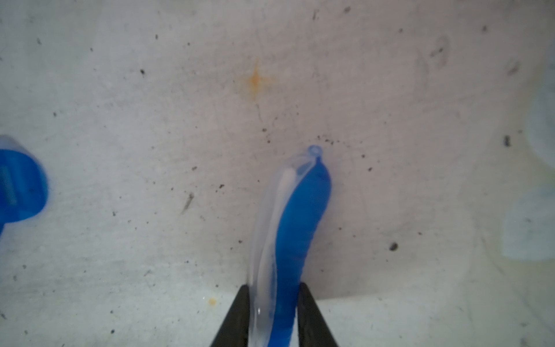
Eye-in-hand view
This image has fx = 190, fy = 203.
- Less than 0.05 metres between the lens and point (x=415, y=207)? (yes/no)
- no
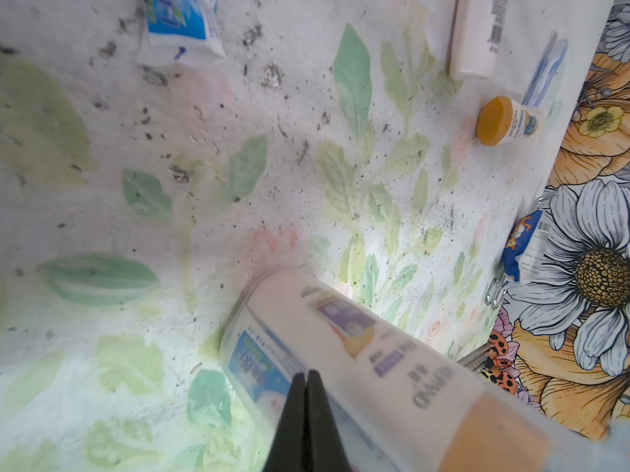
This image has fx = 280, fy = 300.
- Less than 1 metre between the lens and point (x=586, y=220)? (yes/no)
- yes
